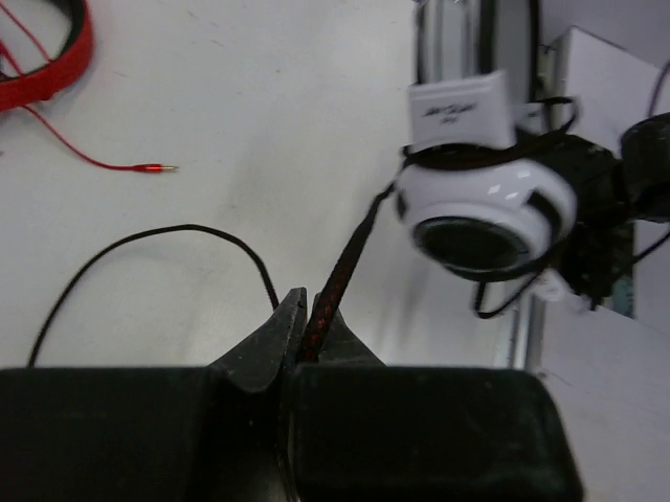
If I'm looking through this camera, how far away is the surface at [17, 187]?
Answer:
33.6 cm
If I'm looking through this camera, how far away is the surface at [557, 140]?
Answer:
20.9 cm
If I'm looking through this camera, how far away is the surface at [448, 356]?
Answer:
39.2 cm
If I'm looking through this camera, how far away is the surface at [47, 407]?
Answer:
3.3 cm
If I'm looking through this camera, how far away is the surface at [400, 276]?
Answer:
40.4 cm
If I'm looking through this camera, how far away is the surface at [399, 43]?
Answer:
50.0 cm
